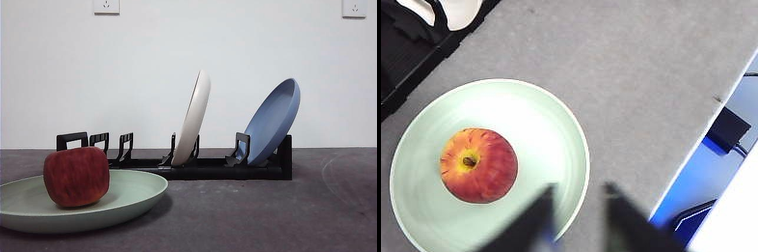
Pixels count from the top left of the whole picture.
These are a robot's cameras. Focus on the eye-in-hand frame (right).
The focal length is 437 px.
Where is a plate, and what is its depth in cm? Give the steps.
Location: (545, 138)
Edge pixels: (389, 193), (586, 141)
Size in pixels = sqrt((586 - 389)^2 + (193 - 141)^2) = 204 px
True size ≈ 20.2 cm
Depth = focal length * true size / size in pixels = 437 * 20.2 / 204 = 43.3 cm
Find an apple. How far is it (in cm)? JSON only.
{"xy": [478, 164], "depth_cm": 39.9}
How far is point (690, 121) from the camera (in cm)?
48.4
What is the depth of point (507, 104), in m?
0.483
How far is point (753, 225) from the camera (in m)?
0.437
